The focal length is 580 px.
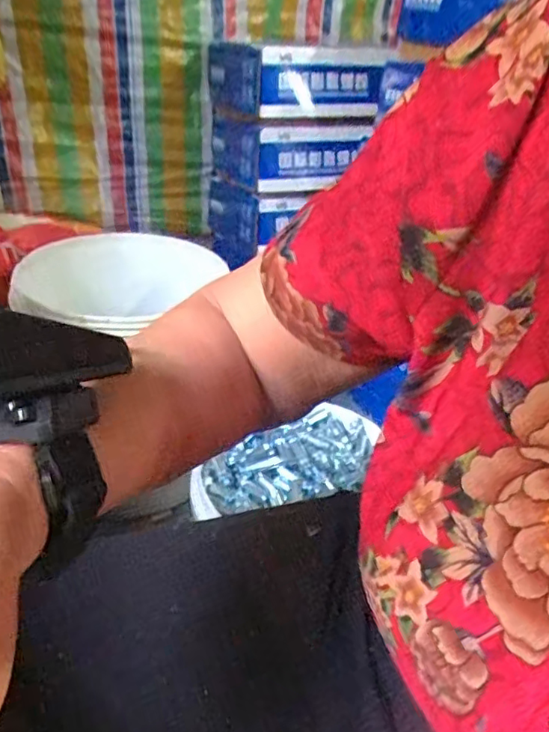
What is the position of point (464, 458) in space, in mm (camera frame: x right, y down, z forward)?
(74, 36, 224)

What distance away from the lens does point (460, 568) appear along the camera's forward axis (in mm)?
233

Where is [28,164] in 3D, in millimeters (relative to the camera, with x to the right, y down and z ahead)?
(-562, -460, 1317)

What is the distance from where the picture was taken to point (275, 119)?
0.96 metres

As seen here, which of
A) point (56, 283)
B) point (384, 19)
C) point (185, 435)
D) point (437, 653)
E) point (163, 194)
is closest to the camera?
point (437, 653)

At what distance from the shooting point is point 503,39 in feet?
0.72

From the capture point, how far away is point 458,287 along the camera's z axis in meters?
0.24

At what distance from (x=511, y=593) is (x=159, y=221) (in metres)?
1.27

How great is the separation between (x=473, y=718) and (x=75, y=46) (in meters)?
1.32

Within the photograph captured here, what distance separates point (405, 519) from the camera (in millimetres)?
252

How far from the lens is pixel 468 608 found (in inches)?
9.05

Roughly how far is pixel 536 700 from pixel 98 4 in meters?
1.11

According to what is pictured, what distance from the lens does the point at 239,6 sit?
1.03 metres

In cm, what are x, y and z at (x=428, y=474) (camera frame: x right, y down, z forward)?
(6.5, 4.6, 24.3)

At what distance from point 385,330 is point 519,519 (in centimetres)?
9.9

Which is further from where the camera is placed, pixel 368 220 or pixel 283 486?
pixel 283 486

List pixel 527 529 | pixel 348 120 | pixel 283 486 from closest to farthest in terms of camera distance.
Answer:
pixel 527 529, pixel 283 486, pixel 348 120

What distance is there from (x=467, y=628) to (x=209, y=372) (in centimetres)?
15.8

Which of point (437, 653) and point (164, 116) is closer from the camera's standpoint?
point (437, 653)

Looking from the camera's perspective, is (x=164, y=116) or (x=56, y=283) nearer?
(x=56, y=283)

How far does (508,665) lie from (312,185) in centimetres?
96.1

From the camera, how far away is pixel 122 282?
969 millimetres

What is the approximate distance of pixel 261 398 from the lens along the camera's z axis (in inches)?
12.27
